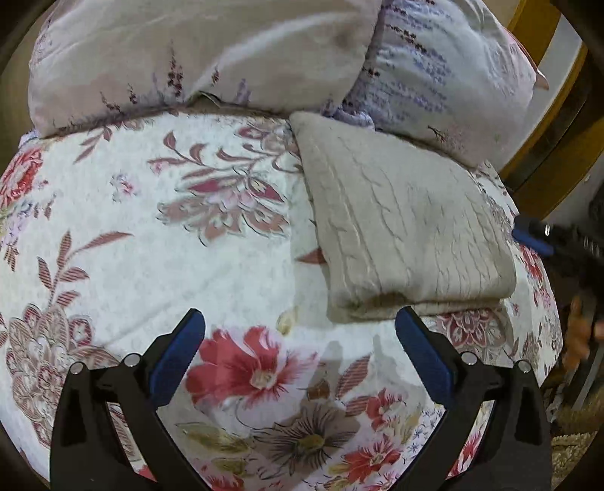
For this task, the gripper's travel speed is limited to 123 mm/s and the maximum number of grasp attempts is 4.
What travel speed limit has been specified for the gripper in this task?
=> The gripper's travel speed is limited to 123 mm/s.
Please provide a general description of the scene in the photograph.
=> A folded beige cable-knit textile lies on a white, floral-printed fabric, with light-coloured cushions decorated with lavender sprigs behind it. Two dark gripper fingers with blue pads extend into view from the lower edge. Part of another dark device and a hand are visible at the right side.
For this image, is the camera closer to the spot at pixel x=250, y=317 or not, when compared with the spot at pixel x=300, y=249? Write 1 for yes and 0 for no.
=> 1
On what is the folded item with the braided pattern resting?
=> It is resting on a white fabric surface printed with flowers.
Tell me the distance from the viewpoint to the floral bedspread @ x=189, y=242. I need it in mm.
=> 150mm.
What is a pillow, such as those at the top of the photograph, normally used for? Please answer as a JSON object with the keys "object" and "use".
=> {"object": "pillow", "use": "supporting the head or body while resting"}
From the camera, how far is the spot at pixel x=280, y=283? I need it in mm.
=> 153mm or so.
